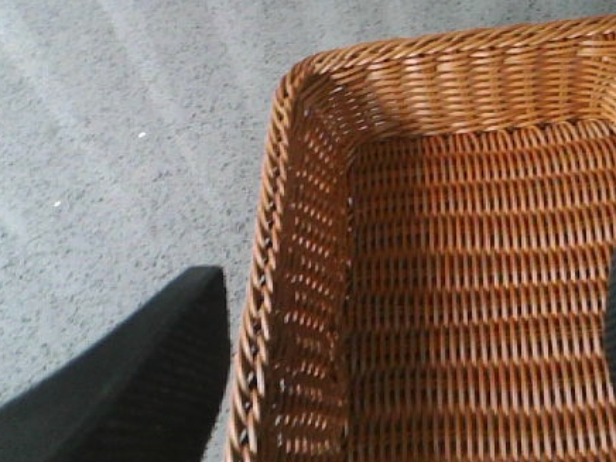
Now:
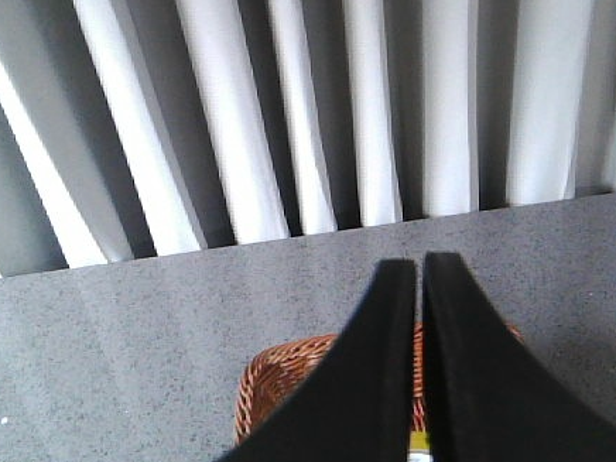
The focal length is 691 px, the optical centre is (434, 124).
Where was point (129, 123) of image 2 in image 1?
out of view
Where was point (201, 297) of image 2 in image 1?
[237, 5]
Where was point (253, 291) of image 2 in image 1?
[303, 0]
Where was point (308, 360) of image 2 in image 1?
[370, 73]
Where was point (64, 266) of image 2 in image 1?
out of view
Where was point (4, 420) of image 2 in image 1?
out of view
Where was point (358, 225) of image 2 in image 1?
out of view
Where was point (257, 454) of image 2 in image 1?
on the gripper
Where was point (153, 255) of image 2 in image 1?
out of view
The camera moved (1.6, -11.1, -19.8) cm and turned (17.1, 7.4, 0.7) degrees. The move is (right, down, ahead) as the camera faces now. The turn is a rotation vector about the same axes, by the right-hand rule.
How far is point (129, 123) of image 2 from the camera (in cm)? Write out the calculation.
In image 1: out of view, so can't triangulate
Estimated depth ≈ 68.9 cm
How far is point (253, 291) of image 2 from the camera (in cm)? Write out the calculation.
In image 1: (303, 0)
Lens distortion: small
Without the rotation = (303, 0) rotated by (-17.1, -7.4, -0.7) degrees = (208, 210)
Disparity in y = 210 − 291 = -81 px
Pixels from centre = 210 − 124 = 86 px
Depth = (focal length × move down − pixels from centre × move ahead) / disparity = (691 × (-11.1) − 86 × (-19.8)) / (-81) = (-7670.1 − (-1702.8)) / (-81) = -5967.3 / (-81) = 73.7 cm
